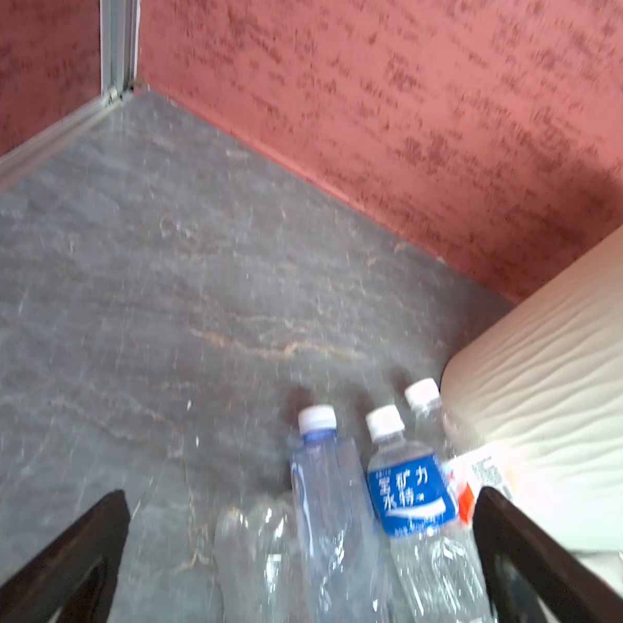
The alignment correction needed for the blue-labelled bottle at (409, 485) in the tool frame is 3.4in to the right and 5.9in down.
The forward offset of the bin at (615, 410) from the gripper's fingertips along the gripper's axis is 5.0in.
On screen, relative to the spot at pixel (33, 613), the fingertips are higher.
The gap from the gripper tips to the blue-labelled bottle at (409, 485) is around 8.4in.
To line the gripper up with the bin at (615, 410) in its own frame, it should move 8.9in to the right and 3.3in down.
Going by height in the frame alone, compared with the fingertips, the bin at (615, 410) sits higher.
